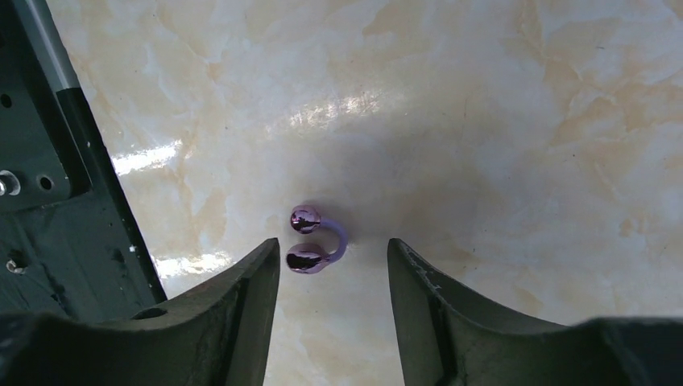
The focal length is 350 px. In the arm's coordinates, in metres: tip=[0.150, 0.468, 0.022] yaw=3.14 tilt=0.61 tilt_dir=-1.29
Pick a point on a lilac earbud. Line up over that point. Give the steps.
Lilac earbud: pixel (309, 259)
Spot straight below the gripper: (334, 238)
Error right in the image ≈ -0.008 m
Error up in the image ≈ -0.005 m
Image right, in the arm's axes = (cos(yaw), sin(yaw)) = (cos(3.14), sin(3.14)) = (-1.000, 0.002)
Image up, in the arm's axes = (-sin(yaw), cos(yaw)) = (-0.002, -1.000)
Move = error right × image right + error up × image up = -0.008 × (-1.000, 0.002) + (-0.005) × (-0.002, -1.000) = (0.008, 0.005) m
Target = tip + move = (0.150, 0.468) + (0.008, 0.005) = (0.158, 0.473) m
Distance to move = √(0.008² + 0.005²) = 0.009 m
Lined up before the move (within 0.02 m)? 0.009 < 0.02, so yes
